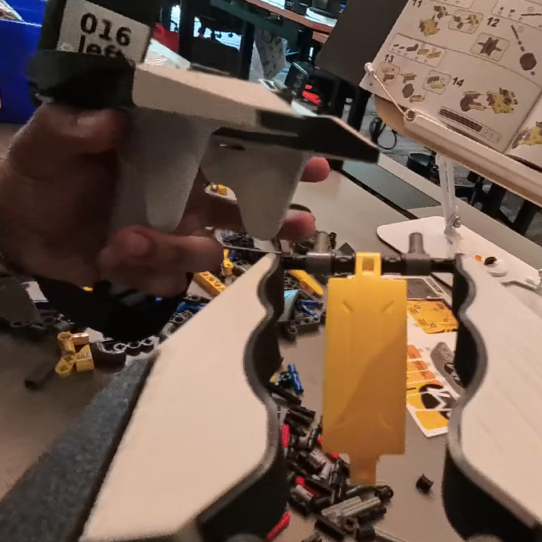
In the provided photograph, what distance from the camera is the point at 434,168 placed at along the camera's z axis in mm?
3273

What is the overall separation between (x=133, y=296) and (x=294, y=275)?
178mm

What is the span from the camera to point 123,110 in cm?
20.6

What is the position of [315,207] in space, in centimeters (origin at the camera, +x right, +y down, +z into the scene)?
(6.4, -7.5, 56.5)

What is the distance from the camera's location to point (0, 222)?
271 mm

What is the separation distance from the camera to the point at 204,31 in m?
3.896

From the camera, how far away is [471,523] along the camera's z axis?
0.065m

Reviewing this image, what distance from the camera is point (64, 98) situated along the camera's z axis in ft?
0.687

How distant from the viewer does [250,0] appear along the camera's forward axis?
279.0cm

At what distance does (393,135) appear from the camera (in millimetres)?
4071

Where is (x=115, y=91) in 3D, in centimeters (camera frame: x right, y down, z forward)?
(-5.1, -6.3, 18.7)

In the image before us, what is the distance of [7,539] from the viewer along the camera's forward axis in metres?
0.068

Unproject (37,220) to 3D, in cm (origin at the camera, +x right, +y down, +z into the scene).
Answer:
(-10.4, -2.2, 25.4)
